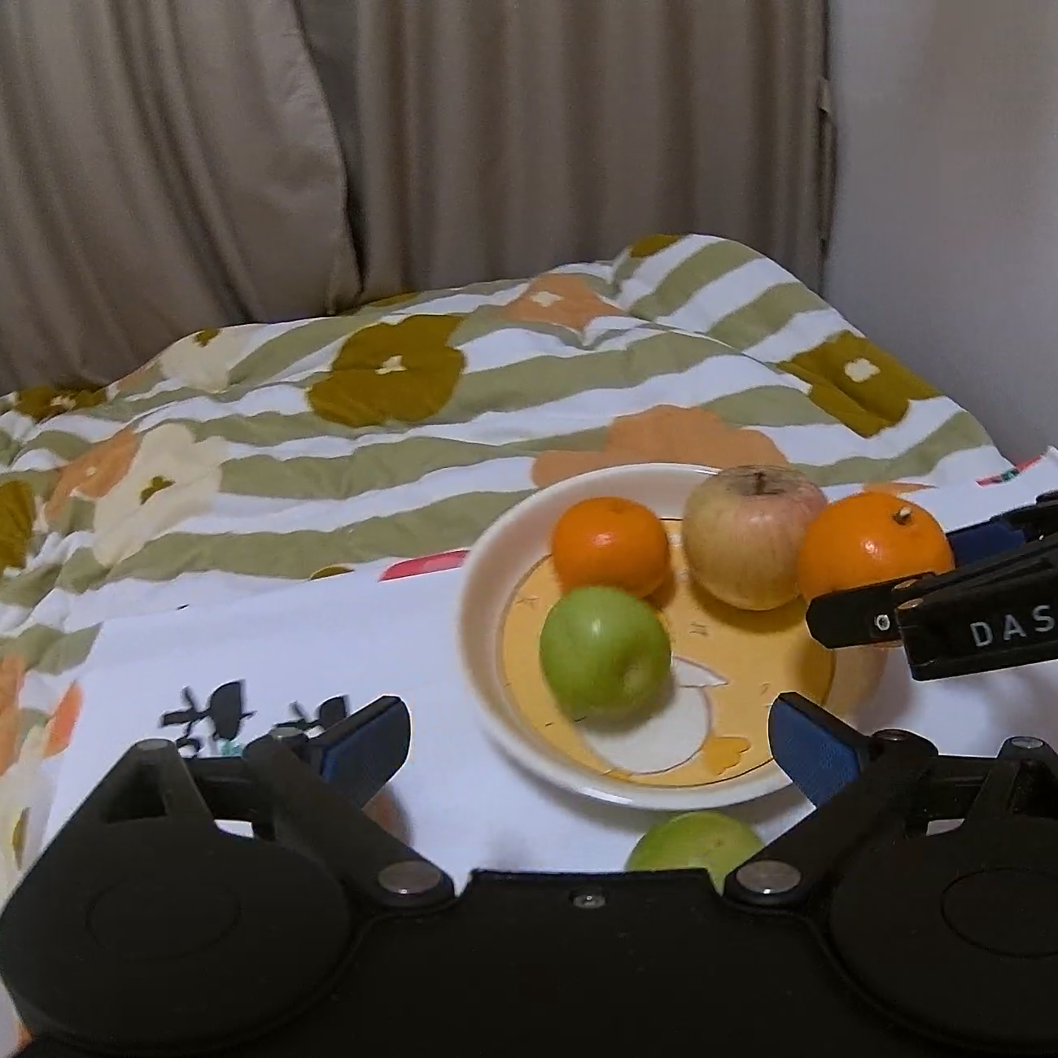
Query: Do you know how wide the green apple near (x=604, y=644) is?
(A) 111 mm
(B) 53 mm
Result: B
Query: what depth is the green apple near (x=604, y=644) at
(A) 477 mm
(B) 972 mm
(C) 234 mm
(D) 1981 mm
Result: C
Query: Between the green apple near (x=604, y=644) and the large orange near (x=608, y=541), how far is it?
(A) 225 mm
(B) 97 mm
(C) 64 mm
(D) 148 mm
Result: C
